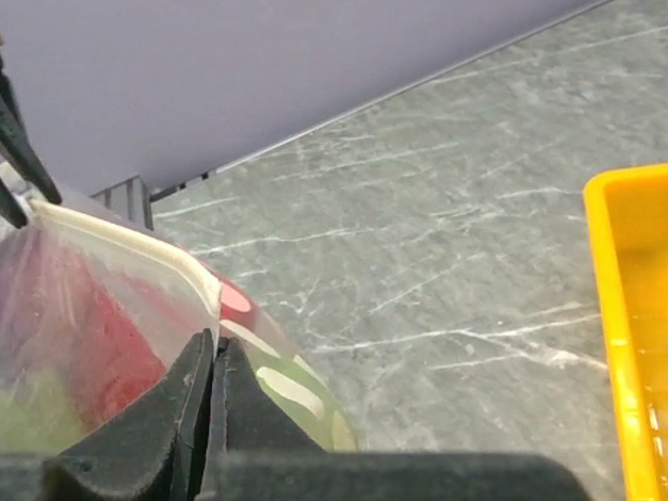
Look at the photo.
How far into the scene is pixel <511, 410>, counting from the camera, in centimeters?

Roughly 39.8 centimeters.

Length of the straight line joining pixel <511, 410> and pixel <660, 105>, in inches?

Around 12.9 inches.

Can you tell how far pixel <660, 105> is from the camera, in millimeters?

Its depth is about 576 millimeters.

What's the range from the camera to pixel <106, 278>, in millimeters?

Depth: 180 millimeters.

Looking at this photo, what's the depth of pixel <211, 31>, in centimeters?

Close to 68.1 centimeters.

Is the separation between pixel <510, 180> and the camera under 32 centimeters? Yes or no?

No.

